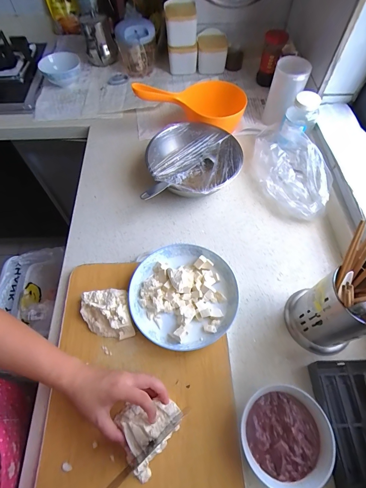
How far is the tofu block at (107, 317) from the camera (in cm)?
48.0
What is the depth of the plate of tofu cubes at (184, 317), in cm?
50.0
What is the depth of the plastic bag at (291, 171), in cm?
63.3
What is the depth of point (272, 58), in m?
0.799
